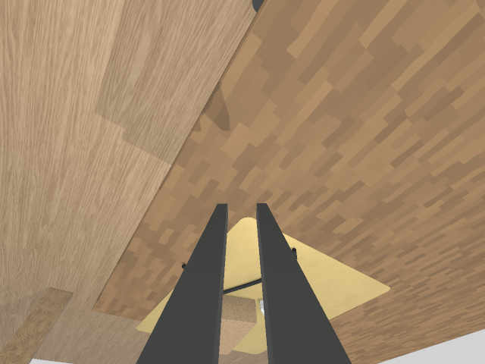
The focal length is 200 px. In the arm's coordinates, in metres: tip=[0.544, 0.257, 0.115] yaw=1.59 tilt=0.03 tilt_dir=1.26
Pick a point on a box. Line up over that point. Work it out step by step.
Box: pixel (235, 321)
Spot straight below the gripper: (239, 155)
Gap right in the picture ≈ -0.012 m
Gap up in the picture ≈ -0.303 m
Picture right, in the arm's axes = (cos(yaw), sin(yaw)) = (cos(1.59), sin(1.59)) = (-0.019, 1.000)
Picture up, in the arm's axes = (-sin(yaw), cos(yaw)) = (-1.000, -0.019)
Move = gap right × picture right + gap up × picture up = -0.012 × (-0.019, 1.000) + (-0.303) × (-1.000, -0.019) = (0.303, -0.006) m
New position = tip + move = (0.544, 0.257) + (0.303, -0.006) = (0.847, 0.251) m
Length of the move = √(0.303² + (-0.006)²) = 0.303 m
Lined up to begin with (within 0.02 m)? 0.303 ≥ 0.02, so no
